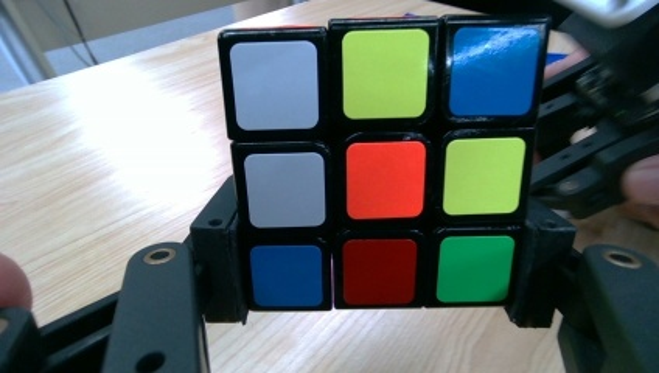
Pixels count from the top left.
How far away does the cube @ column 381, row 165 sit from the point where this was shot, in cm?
around 7.2 centimeters
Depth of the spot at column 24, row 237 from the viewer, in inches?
around 8.2 inches
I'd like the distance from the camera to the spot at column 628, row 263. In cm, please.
around 6.5 centimeters
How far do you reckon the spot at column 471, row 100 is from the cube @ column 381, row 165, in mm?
around 22 millimeters
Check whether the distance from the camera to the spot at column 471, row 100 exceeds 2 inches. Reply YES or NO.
YES
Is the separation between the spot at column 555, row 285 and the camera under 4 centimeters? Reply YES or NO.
NO
